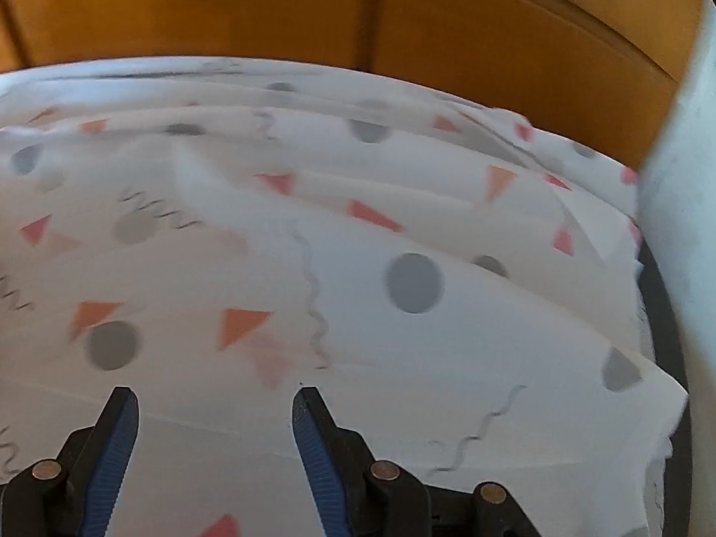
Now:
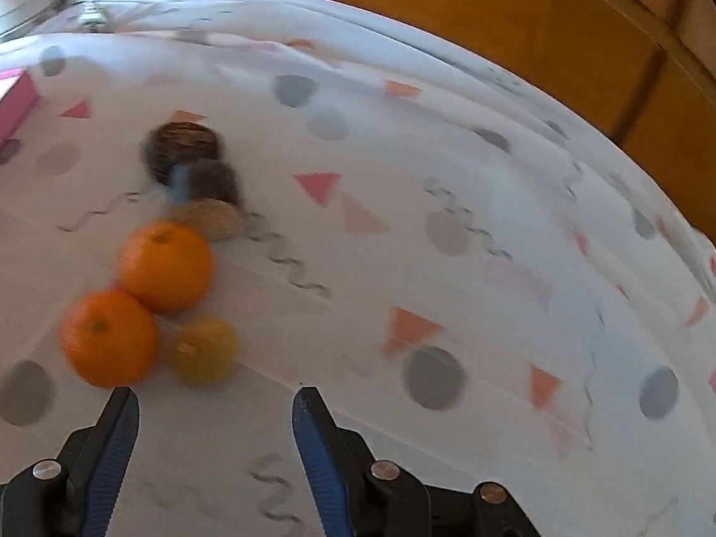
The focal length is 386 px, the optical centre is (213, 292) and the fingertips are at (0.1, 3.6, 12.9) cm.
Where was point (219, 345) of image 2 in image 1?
out of view
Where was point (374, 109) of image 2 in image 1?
[83, 150]
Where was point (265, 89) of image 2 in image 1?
[8, 167]
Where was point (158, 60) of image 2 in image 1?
out of view
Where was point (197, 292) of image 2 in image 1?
out of view
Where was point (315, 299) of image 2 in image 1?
[26, 314]
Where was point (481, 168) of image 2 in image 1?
[168, 160]
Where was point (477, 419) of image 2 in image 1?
[154, 368]
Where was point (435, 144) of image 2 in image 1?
[128, 158]
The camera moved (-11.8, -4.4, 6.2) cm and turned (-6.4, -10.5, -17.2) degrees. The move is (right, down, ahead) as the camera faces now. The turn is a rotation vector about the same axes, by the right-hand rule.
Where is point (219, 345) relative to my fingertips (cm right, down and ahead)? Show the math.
Same point in image 1: out of view, so can't triangulate
Estimated depth ≈ 14.7 cm
Right of the camera = (x − centre x) × depth ÷ focal length = (219 − 213) × 14.7 ÷ 386 = 0.2 cm
Down from the camera = (y − centre y) × depth ÷ focal length = (345 − 292) × 14.7 ÷ 386 = 2.0 cm
From the fingertips = (right, down, depth) − fingertips = (0.2, 2.0, 14.7) − (0.1, 3.6, 12.9) = (0.1, -1.6, 1.8) cm
Would closing now pinch that exact spot? no
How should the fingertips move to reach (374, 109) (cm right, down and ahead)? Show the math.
Same point in image 1: (83, 150)
Lens distortion: too large to triangulate
Estimated depth ≈ 21.5 cm
Right of the camera ≈ 10.5 cm
Down from the camera ≈ -11.9 cm
From the fingertips = (right, down, depth) − fingertips = (10.5, -11.9, 21.5) − (0.1, 3.6, 12.9) = (10.4, -15.5, 8.6) cm
Would closing now pinch that exact spot? no
